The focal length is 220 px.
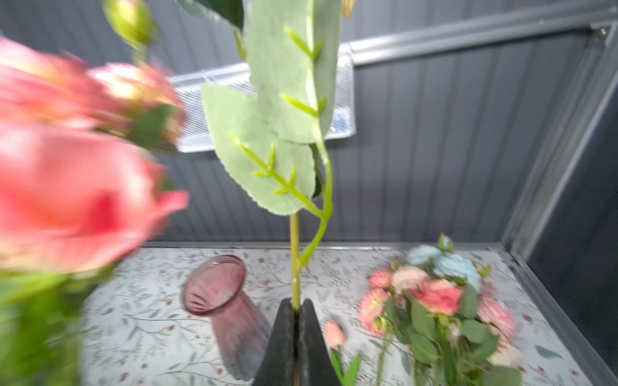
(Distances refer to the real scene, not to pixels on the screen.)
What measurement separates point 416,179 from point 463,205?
136mm

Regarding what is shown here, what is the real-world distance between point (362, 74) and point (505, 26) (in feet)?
0.719

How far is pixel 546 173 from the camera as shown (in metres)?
0.443

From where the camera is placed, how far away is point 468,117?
0.432 meters

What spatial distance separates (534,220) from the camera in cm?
48.9

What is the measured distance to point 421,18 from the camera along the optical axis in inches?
14.34

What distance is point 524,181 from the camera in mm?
476

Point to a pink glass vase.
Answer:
[227, 301]

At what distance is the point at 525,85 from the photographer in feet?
1.277

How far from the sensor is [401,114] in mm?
450

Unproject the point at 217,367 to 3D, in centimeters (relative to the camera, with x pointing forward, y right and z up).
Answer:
(43.3, -15.9, -33.7)

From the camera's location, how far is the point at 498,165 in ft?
1.538

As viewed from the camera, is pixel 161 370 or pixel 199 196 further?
pixel 199 196

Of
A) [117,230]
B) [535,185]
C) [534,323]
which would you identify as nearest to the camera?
[117,230]

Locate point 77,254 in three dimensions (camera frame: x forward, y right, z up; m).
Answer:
(0.081, -0.083, -0.024)

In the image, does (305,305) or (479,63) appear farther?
(479,63)

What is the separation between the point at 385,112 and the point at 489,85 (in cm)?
18.2

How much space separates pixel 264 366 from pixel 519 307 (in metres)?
0.600
